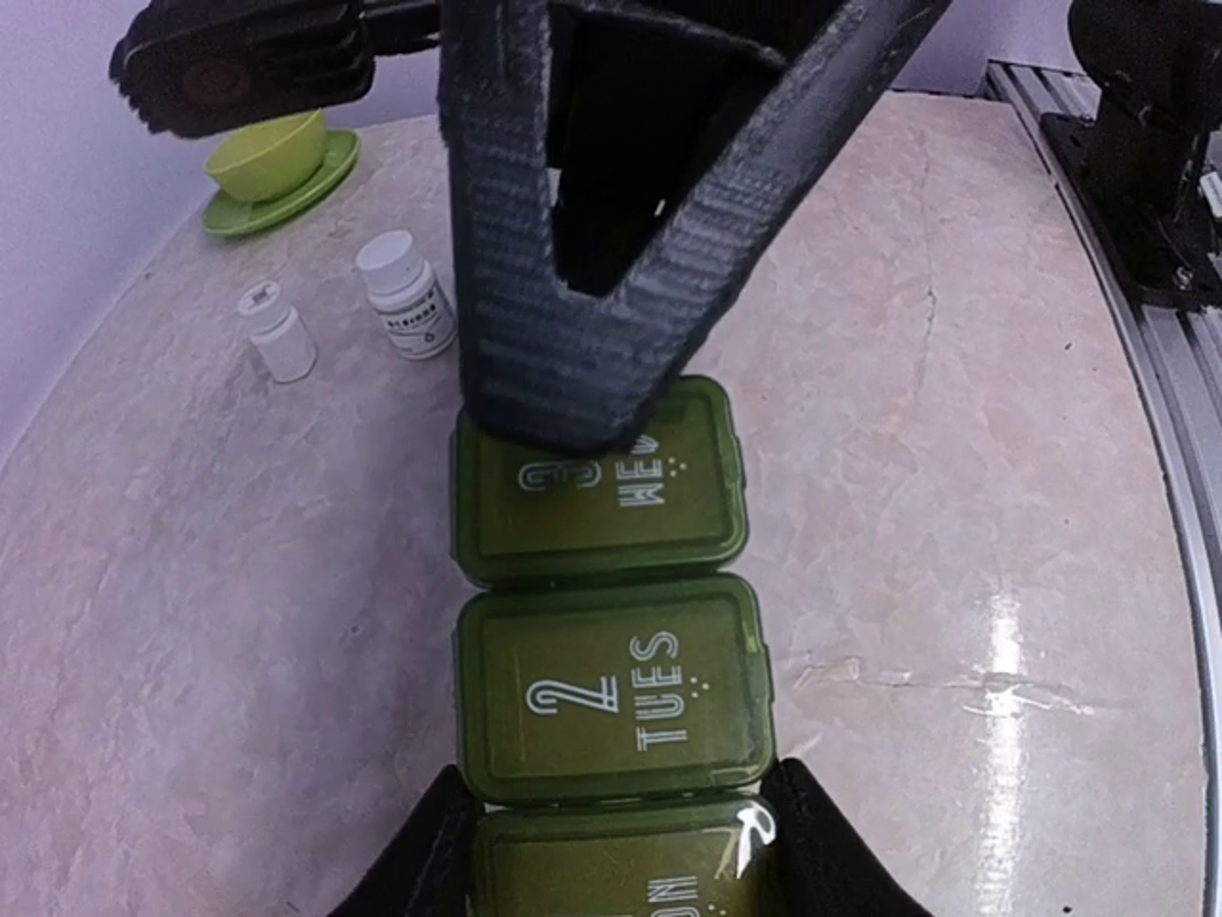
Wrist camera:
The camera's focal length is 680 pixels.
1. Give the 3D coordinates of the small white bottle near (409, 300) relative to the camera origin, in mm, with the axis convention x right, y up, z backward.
(-93, 72, -294)
